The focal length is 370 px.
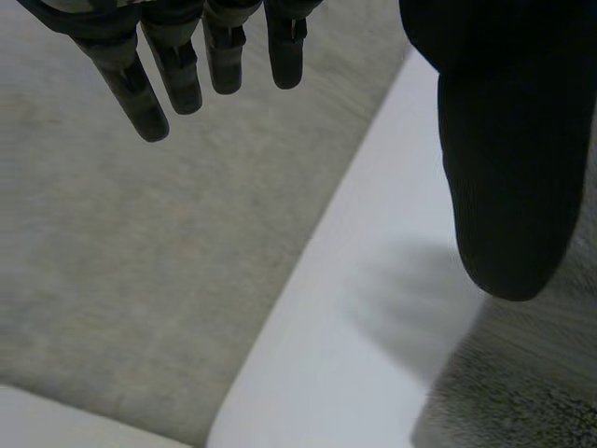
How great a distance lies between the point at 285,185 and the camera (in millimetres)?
550

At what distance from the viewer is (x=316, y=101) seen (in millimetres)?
553

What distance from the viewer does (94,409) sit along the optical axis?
502mm

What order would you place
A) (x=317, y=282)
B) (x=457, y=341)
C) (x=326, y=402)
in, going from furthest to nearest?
(x=317, y=282), (x=326, y=402), (x=457, y=341)

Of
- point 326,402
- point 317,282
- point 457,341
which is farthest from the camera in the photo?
point 317,282

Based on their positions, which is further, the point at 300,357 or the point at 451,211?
the point at 300,357

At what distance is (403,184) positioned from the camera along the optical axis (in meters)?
0.382

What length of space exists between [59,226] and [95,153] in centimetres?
10.5

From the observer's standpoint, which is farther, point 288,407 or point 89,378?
point 89,378

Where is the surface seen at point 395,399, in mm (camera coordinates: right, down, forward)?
(64, 116, 245)

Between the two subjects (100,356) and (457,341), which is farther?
(100,356)

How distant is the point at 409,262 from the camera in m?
0.305

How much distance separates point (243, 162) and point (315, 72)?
0.577ft

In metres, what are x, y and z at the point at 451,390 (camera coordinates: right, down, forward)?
(0.088, 0.094, 0.209)

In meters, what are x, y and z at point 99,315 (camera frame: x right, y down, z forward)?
(-0.271, 0.119, 0.493)

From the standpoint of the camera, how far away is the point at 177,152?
19.81 inches

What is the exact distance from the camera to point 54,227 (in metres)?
0.469

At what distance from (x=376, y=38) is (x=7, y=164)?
543 millimetres

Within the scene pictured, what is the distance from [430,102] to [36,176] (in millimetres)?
493

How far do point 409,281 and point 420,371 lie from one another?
7.5 cm

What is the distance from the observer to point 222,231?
0.529m

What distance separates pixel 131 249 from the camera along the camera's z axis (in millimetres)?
498

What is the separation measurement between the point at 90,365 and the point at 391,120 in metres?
0.532
